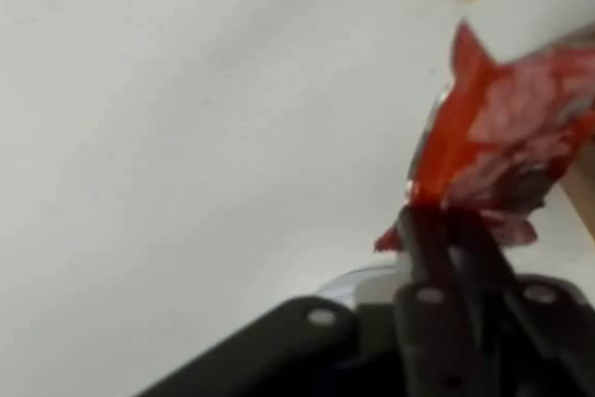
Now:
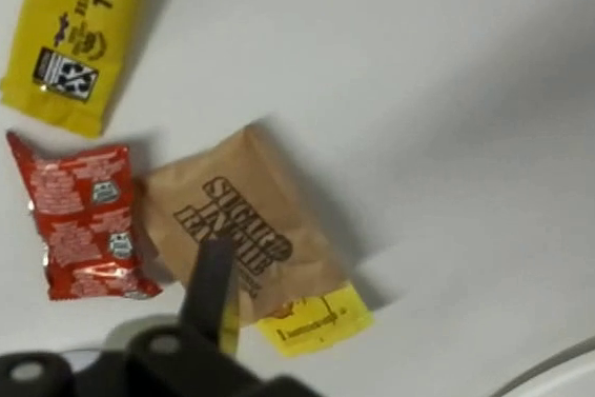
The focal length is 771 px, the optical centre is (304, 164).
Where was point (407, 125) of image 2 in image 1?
out of view
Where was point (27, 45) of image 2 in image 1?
out of view
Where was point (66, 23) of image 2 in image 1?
out of view
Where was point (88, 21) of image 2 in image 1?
out of view
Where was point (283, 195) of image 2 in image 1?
out of view
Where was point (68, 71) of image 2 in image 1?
out of view
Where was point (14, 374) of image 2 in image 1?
on the gripper
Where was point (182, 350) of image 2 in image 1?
on the gripper
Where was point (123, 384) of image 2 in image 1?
on the gripper
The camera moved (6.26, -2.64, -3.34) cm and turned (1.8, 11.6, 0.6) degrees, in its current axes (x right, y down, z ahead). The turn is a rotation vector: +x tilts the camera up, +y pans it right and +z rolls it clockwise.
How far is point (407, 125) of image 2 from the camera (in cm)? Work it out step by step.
Match in image 1: out of view, so can't triangulate
Estimated depth ≈ 22.7 cm
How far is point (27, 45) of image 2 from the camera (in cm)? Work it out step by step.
Match in image 1: out of view, so can't triangulate
Estimated depth ≈ 20.0 cm
